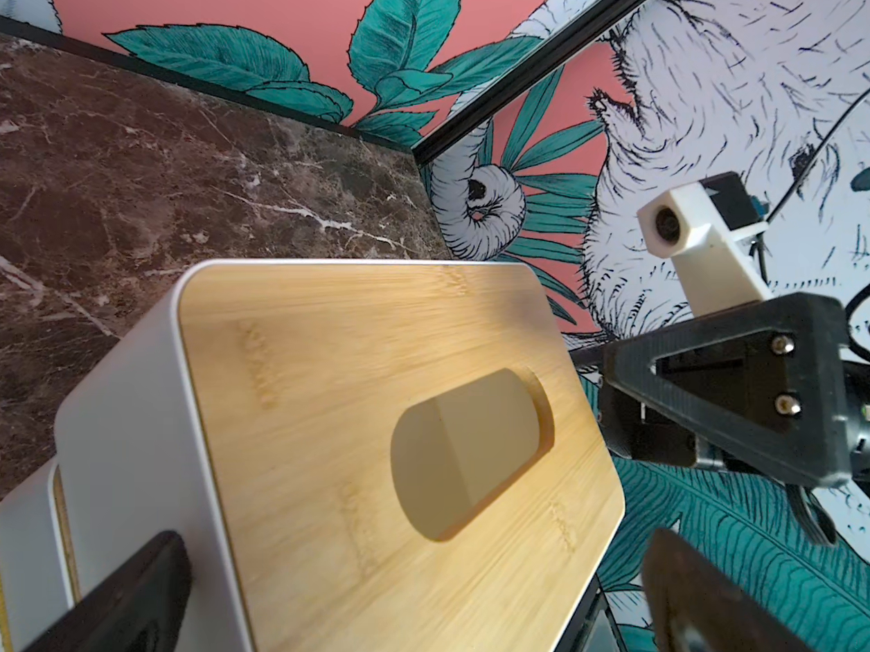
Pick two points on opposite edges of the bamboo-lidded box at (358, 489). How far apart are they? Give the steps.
Real span ≈ 22.9 cm
Edge pixels: (64, 489), (620, 489)
Span in the image = 620 − 64 = 556 px
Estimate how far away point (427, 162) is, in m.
0.893
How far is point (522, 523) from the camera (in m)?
0.162
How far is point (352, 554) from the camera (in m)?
0.107
